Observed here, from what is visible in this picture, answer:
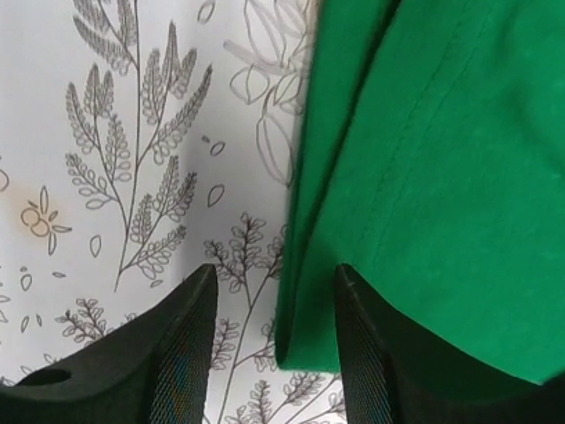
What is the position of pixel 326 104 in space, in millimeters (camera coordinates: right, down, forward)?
(11, -28, 140)

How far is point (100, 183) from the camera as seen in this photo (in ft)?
0.481

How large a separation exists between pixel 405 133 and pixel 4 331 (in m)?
0.129

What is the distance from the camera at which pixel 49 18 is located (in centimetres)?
13.1

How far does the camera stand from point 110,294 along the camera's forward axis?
15.8cm

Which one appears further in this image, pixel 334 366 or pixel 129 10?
pixel 334 366

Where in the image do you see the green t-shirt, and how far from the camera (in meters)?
(528, 146), 0.147 meters

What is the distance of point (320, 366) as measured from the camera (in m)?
0.168

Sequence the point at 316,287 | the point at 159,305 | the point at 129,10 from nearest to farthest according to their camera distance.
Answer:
the point at 159,305, the point at 129,10, the point at 316,287

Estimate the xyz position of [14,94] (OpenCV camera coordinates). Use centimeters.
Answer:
(-6.8, -3.0, 13.7)

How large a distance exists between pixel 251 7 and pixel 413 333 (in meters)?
0.086

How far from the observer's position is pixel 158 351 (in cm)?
8.7

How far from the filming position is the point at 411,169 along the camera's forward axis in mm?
148

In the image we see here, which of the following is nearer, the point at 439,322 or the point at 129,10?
the point at 129,10

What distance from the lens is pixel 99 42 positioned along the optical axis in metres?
0.134

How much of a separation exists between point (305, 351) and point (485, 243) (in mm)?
62

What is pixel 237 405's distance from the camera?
6.92 inches
